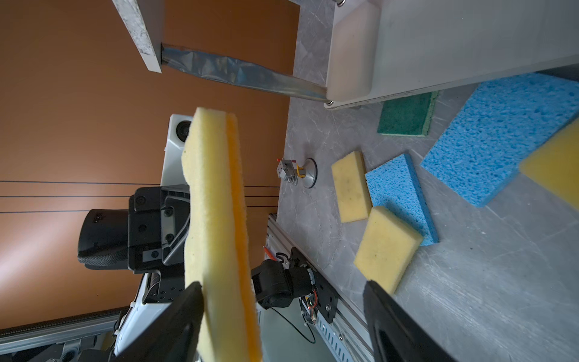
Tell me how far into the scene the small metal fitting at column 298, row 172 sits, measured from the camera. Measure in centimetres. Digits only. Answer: 51.0
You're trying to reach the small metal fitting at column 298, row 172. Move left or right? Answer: right
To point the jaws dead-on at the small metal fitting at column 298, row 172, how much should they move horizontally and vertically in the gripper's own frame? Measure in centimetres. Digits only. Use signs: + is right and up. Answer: (4.3, -13.6)
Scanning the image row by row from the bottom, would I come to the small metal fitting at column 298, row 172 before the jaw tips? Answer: no
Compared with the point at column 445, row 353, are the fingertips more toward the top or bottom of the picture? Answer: top
